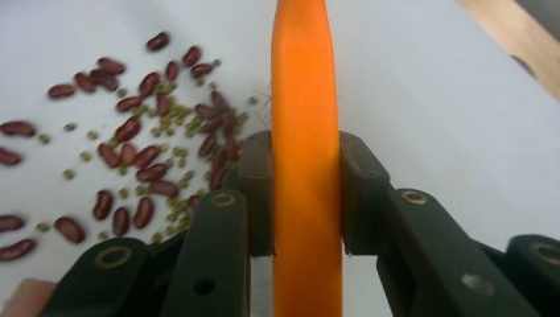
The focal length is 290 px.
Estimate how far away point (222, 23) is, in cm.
19.7
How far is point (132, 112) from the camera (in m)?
0.166
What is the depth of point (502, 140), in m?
0.226
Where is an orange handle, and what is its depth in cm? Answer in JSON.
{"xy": [305, 205], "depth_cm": 8.5}
